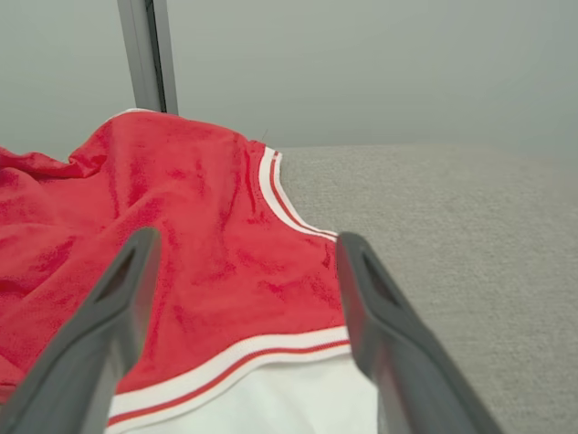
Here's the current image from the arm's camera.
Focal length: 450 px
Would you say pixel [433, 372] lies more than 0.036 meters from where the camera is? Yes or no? Yes
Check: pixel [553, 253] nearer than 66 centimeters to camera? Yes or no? Yes
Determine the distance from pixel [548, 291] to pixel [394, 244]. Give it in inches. 4 inches
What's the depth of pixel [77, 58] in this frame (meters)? 0.62 meters
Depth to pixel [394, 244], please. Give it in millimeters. 299 millimeters
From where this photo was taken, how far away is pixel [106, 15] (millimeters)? 595 millimeters
